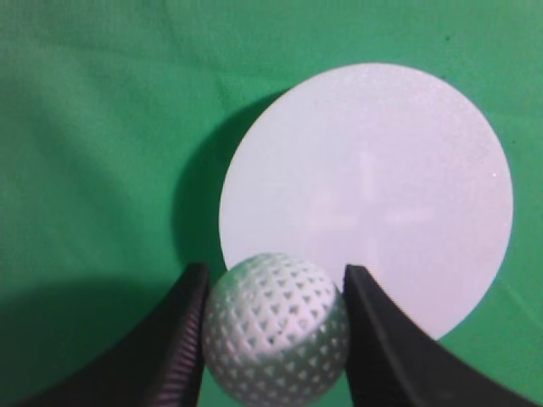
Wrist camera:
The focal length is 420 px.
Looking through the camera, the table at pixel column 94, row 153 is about 18 cm away.
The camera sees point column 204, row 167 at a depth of 18 cm.
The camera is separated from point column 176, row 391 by 7 cm.
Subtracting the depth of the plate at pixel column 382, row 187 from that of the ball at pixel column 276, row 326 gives -7 cm.
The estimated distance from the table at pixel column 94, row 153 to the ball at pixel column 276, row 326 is 12 cm.
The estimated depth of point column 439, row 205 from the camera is 17 cm.
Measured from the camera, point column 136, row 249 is 18 cm away.
